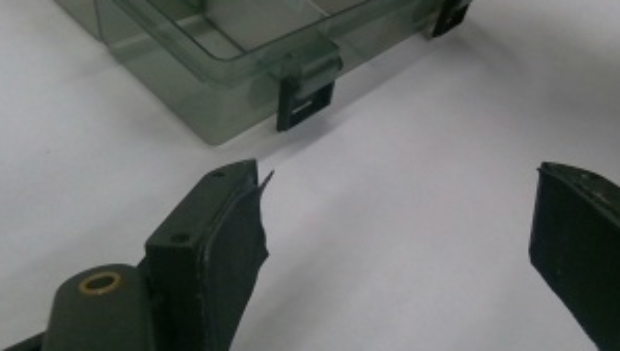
> depth of pixel (460,347)
I need it in mm. Roughly is fine.
144 mm
> Which is nearer to the camera, would you say: pixel (483,212) or pixel (571,206)?
pixel (571,206)
> what depth is pixel (537,302) at
I need it in mm. Roughly is fine.
160 mm
